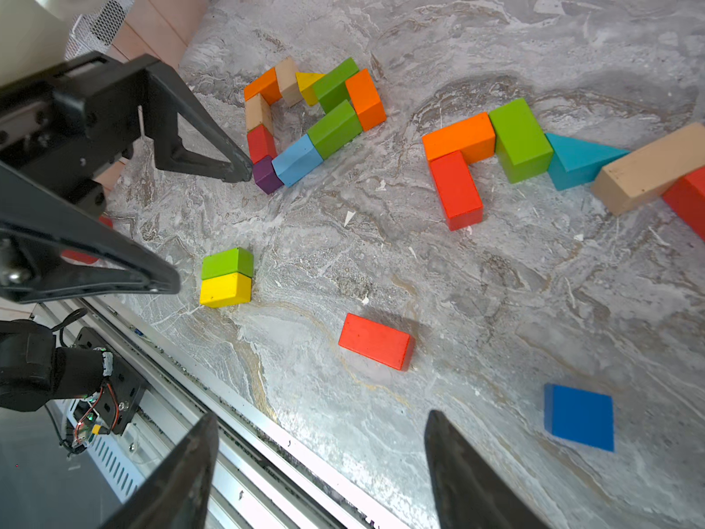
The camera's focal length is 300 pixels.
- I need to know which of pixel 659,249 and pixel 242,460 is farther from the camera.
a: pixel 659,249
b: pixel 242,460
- b
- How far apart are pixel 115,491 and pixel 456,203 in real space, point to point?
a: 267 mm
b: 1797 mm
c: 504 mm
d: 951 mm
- c
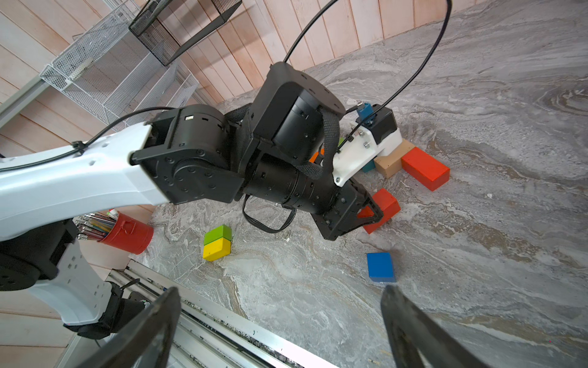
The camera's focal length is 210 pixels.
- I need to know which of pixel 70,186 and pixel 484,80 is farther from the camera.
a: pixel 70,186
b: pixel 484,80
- b
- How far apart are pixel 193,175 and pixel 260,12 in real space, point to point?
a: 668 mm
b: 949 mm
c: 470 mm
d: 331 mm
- a
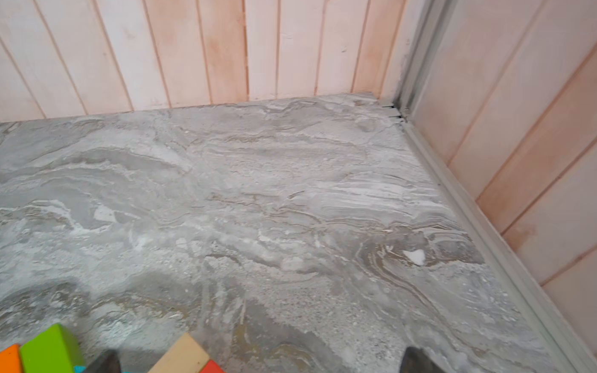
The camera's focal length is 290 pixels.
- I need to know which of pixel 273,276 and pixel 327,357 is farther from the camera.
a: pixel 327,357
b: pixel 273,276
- b
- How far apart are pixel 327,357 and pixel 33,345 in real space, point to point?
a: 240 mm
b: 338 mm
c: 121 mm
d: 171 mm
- a
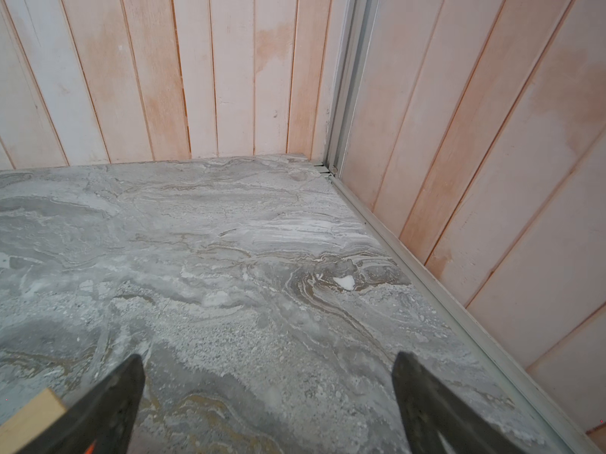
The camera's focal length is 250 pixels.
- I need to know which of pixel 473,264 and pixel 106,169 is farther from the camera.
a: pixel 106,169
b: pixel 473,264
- a
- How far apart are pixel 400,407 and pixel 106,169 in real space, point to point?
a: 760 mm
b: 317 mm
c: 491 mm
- c
